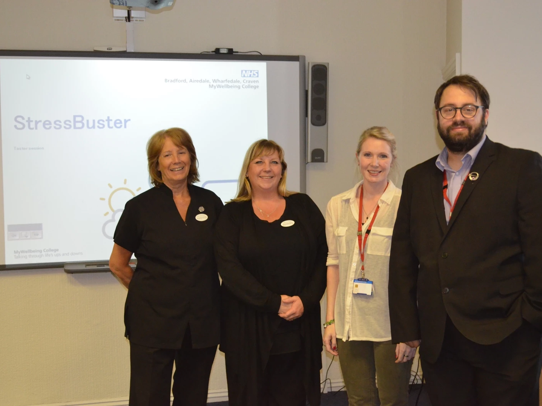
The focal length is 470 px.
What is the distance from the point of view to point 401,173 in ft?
11.5

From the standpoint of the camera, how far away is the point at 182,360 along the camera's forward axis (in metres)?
2.20

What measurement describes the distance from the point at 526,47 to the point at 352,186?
1.48 metres

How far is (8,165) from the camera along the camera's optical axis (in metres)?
3.10

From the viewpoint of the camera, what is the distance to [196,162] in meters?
2.33

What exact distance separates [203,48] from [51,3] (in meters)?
1.03

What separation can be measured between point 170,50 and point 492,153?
7.87 feet

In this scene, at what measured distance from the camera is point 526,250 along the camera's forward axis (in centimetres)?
152

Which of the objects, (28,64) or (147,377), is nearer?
(147,377)

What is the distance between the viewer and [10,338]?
3.18 metres

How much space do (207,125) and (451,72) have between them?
1.78 metres

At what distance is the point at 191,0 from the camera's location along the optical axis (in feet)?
10.8

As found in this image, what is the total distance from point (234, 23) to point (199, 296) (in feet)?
6.88

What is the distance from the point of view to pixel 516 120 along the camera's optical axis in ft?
10.1

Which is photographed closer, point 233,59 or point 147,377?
point 147,377

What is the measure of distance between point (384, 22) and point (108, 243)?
8.39 feet

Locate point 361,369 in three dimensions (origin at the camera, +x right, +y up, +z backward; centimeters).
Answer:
(38, -71, -197)

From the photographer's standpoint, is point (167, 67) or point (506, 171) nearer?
point (506, 171)

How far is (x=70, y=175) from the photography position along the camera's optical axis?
124 inches

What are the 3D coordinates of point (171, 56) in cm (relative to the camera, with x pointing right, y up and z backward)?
(-68, 101, -321)

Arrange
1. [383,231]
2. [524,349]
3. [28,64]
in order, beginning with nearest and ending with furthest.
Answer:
[524,349], [383,231], [28,64]

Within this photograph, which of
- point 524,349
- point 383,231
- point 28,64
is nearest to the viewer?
point 524,349

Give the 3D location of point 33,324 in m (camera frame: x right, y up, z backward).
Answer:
(-1.61, -0.83, -3.20)
